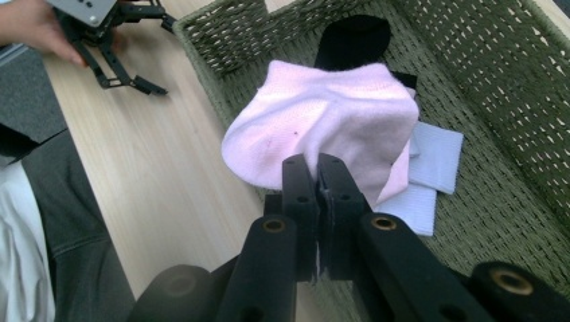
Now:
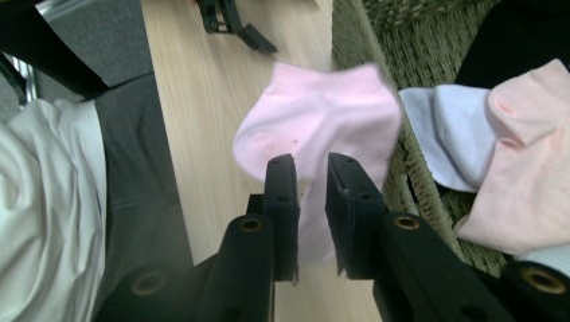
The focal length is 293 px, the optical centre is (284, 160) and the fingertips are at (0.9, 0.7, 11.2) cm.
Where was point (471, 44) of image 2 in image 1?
[315, 61]
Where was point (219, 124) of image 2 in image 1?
[132, 160]
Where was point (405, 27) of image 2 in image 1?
[265, 56]
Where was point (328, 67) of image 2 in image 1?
[208, 100]
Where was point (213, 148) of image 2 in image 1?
[129, 182]
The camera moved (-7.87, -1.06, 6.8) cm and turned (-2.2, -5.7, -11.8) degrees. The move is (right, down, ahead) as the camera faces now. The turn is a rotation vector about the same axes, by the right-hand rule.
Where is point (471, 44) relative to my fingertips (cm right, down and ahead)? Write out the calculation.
Same point in image 1: (315, 61)
Lens distortion: small
Without the rotation = (315, 61) rotated by (2.2, 5.7, 11.8) degrees = (367, 58)
Disparity in x = 367 - 471 = -104 px
Pixels from centre = 367 - 284 = 83 px
Depth = (focal length · move right - pixels from centre · move ahead) / disparity = (293 · (-7.87) - 83 · 6.8) / (-104) = (-2305.91 - 564.4) / (-104) = -2870.31 / (-104) = 27.6 cm
Right of the camera ≈ 17.8 cm
Down from the camera ≈ -11.0 cm
From the fingertips = (right, down, depth) - fingertips = (17.8, -11.0, 27.6) - (0.9, 0.7, 11.2) = (16.9, -11.7, 16.4) cm
Between the fingers? no
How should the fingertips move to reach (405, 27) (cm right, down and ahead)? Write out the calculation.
Same point in image 1: (265, 56)
Lens distortion: small
Without the rotation = (265, 56) rotated by (2.2, 5.7, 11.8) degrees = (317, 44)
Disparity in x = 317 - 405 = -88 px
Pixels from centre = 317 - 284 = 33 px
Depth = (focal length · move right - pixels from centre · move ahead) / disparity = (293 · (-7.87) - 33 · 6.8) / (-88) = (-2305.91 - 224.4) / (-88) = -2530.31 / (-88) = 28.8 cm
Right of the camera ≈ 12.0 cm
Down from the camera ≈ -13.2 cm
From the fingertips = (right, down, depth) - fingertips = (12.0, -13.2, 28.8) - (0.9, 0.7, 11.2) = (11.1, -13.9, 17.6) cm
Between the fingers? no
